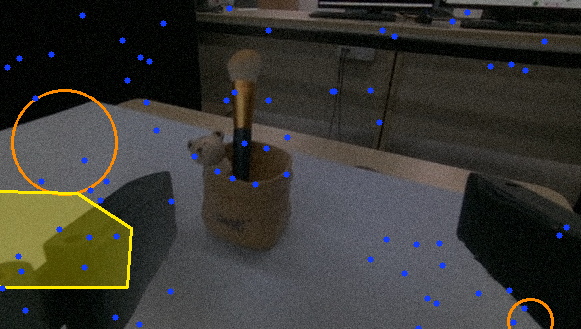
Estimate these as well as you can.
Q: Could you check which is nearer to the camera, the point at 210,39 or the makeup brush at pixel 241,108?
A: the makeup brush at pixel 241,108
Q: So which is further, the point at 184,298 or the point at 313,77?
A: the point at 313,77
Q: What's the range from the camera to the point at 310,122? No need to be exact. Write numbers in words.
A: one thousand six hundred ninety-six millimetres
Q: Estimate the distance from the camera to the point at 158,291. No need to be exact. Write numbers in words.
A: two hundred thirty-three millimetres
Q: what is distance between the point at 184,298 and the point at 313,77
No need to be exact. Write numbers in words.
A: one thousand four hundred fifteen millimetres
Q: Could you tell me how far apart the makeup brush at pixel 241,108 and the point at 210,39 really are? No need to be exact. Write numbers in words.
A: one thousand five hundred thirty-one millimetres
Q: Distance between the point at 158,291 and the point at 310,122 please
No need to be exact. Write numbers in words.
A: one thousand five hundred seventeen millimetres
